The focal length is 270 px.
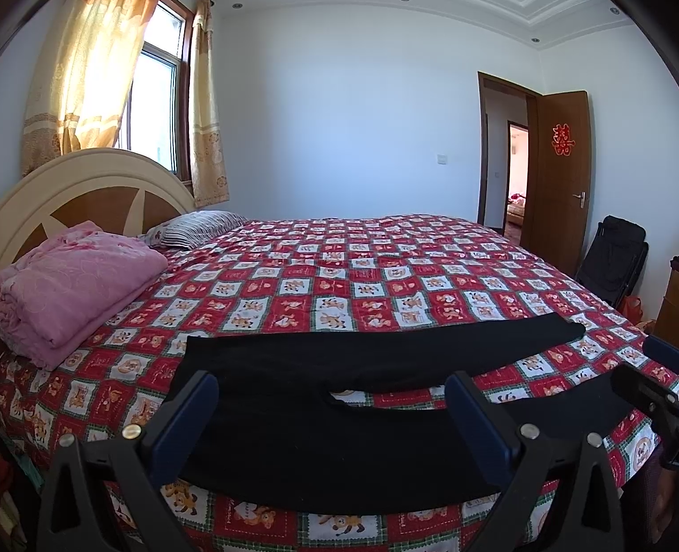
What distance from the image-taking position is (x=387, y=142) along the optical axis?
2.238 meters

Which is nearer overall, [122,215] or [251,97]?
[122,215]

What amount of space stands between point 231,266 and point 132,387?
1.837 feet

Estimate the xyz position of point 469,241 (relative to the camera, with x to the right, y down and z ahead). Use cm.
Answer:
(58.8, -16.3, 112.4)

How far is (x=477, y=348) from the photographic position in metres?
0.444

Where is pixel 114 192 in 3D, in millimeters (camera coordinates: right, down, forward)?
(-1004, -401, 874)

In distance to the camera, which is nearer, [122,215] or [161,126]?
[122,215]

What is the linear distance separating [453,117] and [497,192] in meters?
2.324

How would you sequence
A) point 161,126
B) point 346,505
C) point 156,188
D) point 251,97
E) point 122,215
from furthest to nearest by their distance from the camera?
point 251,97 > point 161,126 > point 156,188 > point 122,215 > point 346,505

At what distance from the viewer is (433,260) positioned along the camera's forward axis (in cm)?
88.7

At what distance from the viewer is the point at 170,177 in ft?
4.353

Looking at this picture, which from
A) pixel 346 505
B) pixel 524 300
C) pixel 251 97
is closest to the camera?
pixel 346 505

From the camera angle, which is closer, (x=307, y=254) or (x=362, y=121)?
(x=307, y=254)

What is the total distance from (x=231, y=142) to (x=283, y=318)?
7.442 ft

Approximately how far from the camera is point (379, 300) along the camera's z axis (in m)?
0.650

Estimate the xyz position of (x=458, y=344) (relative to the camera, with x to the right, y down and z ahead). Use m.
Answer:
(0.222, 0.125, 0.460)

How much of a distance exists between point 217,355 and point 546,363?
23.64 inches

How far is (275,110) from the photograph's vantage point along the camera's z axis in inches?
82.05

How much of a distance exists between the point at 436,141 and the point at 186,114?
2.132 m

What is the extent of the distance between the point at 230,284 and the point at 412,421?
0.594 meters

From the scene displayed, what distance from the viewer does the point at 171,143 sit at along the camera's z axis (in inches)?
59.30

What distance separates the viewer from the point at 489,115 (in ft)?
11.022

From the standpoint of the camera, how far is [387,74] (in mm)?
1978
